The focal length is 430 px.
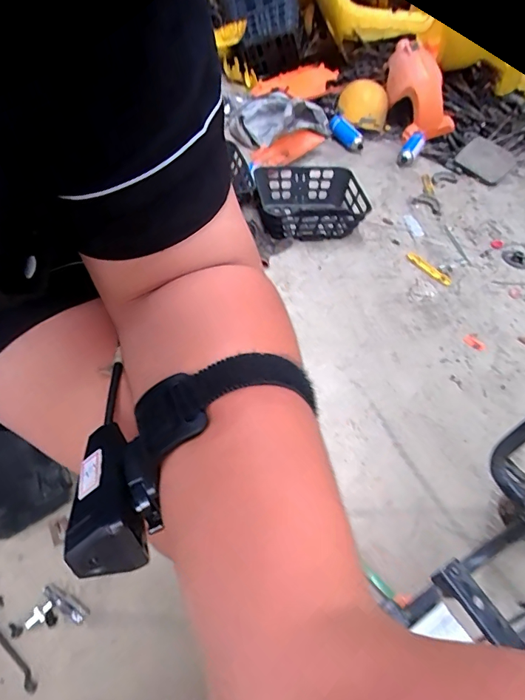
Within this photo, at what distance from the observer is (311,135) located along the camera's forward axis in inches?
57.22

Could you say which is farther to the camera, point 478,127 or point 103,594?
point 478,127

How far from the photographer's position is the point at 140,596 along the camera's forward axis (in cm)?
67.0

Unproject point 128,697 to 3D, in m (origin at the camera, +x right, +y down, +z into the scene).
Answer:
(-0.187, 0.482, 0.595)

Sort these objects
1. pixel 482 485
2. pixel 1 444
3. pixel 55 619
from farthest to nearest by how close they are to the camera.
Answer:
pixel 482 485 → pixel 55 619 → pixel 1 444

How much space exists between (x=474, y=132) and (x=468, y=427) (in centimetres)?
108.7

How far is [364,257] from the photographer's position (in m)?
1.157

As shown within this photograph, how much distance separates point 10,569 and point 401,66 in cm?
173.9

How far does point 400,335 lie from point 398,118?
3.105ft

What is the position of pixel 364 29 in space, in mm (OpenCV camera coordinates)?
(388, -1221, 1635)

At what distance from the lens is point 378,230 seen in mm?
1255

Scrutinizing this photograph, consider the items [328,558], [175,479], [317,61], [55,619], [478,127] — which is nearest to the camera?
[328,558]

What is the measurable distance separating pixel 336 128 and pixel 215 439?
1579 mm

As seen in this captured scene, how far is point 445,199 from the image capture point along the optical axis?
1.373 metres

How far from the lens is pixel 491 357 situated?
1.038 m

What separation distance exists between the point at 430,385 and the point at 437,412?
0.061 meters

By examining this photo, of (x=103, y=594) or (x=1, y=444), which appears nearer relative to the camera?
(x=1, y=444)

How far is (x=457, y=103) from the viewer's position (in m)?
1.523

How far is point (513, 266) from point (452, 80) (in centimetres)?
87.2

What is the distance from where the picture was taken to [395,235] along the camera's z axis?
1225 mm

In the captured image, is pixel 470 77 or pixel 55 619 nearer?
pixel 55 619

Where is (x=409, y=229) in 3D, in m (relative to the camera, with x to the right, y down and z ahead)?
(0.431, -0.353, 1.258)

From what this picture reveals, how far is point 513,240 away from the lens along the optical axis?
1.306 metres
